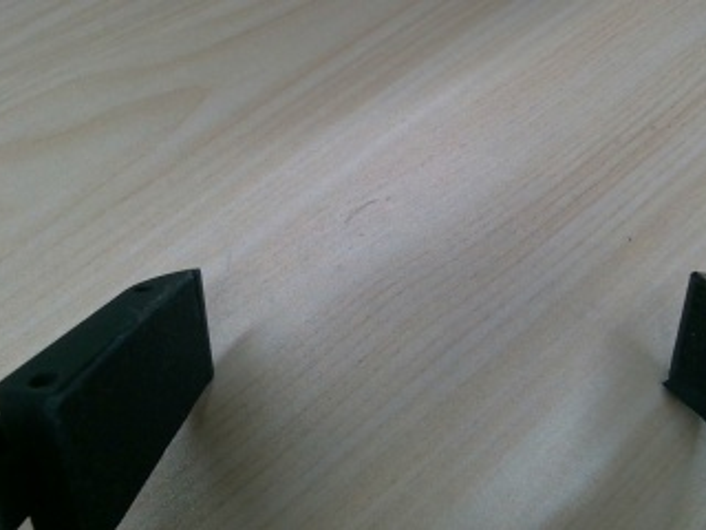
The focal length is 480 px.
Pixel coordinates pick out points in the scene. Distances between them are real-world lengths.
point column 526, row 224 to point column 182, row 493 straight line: 0.09 m
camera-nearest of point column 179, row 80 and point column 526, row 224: Point column 526, row 224
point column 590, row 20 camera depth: 0.14 m
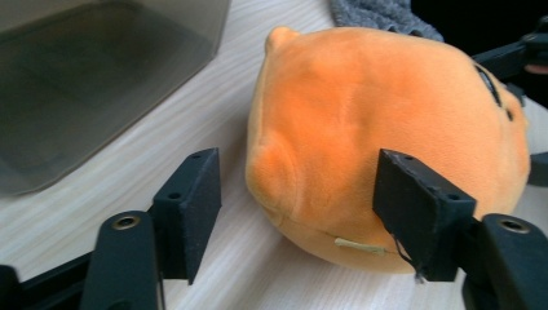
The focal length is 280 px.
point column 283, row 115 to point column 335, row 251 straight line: 0.06 m
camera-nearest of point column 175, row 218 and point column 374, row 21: Point column 175, row 218
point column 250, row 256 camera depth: 0.16 m
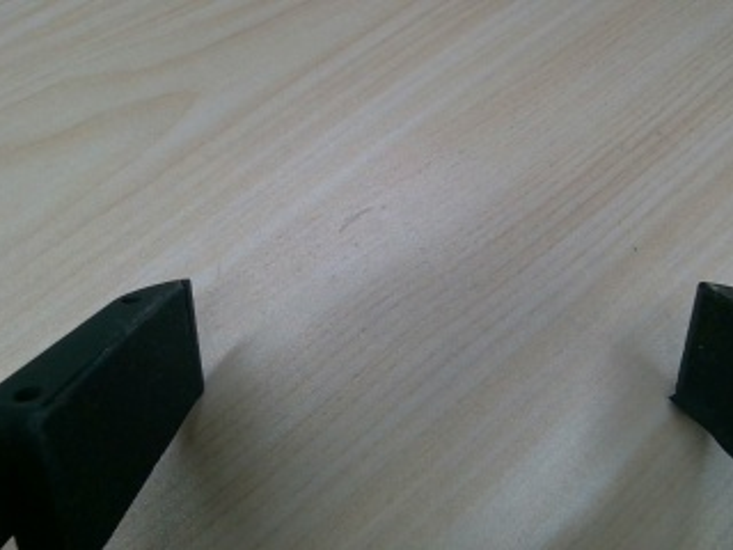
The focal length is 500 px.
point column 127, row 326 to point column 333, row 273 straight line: 0.05 m
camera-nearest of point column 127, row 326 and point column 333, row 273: Point column 127, row 326
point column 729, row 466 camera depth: 0.09 m
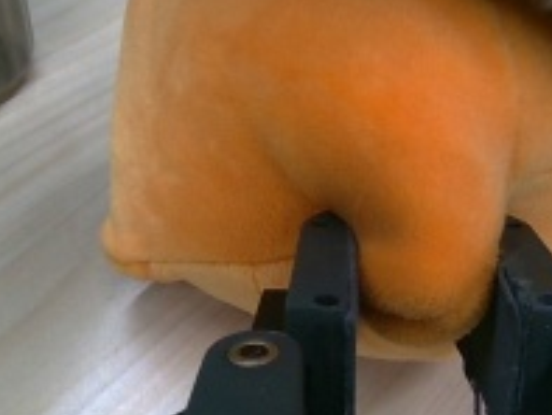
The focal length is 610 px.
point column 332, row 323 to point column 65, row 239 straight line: 0.13 m
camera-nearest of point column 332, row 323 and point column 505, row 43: Point column 332, row 323
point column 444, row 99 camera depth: 0.08 m
